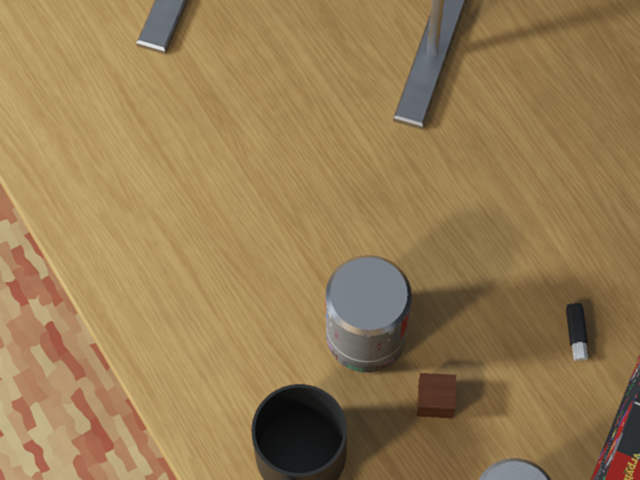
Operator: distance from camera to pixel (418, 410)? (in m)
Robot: In camera coordinates, pixel (418, 410) has a depth of 1.42 m.
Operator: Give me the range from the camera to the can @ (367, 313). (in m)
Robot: The can @ (367, 313) sits 1.36 m from the camera.
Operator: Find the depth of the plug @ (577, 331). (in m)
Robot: The plug @ (577, 331) has a depth from the camera of 1.45 m.
